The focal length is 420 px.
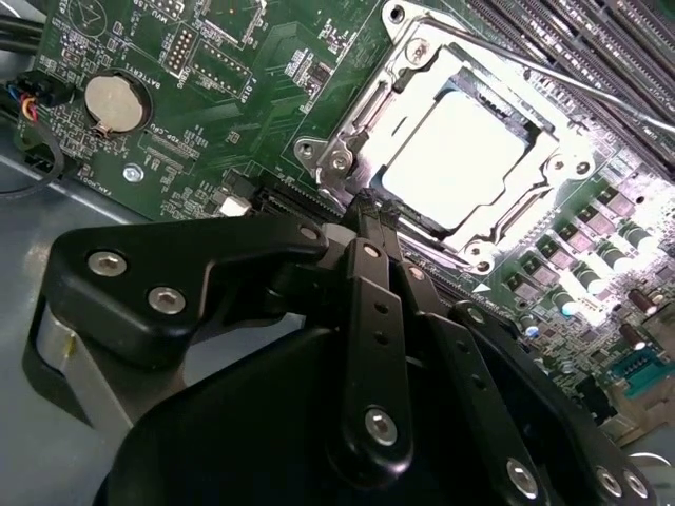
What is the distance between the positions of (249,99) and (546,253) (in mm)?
138

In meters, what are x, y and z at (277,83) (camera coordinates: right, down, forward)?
(-0.021, -0.060, 0.149)

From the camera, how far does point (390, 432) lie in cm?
6.3

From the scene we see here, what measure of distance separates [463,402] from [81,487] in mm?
264

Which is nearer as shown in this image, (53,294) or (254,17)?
(53,294)

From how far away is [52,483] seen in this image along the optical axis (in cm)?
23.9

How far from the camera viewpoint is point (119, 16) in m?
0.138

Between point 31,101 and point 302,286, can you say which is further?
point 31,101

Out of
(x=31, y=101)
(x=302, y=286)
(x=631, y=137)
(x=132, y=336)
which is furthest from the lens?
(x=631, y=137)

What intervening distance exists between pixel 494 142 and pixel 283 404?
12.5cm

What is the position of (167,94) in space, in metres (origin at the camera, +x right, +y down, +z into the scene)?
(-0.061, -0.057, 0.151)

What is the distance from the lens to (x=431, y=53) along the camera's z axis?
0.455 feet

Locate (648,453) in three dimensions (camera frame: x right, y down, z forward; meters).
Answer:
(0.149, 0.097, 0.198)

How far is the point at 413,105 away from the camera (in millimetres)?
146

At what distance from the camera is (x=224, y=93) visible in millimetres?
151

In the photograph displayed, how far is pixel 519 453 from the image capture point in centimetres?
6.9

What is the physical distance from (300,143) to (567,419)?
12.1 cm

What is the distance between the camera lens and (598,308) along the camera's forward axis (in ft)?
0.658

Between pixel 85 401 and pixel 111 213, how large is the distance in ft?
0.384

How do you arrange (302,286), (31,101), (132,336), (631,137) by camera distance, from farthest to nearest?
(631,137)
(31,101)
(302,286)
(132,336)

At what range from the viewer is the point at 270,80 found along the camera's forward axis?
14.9 cm

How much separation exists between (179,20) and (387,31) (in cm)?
7.0

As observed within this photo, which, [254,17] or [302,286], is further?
[254,17]
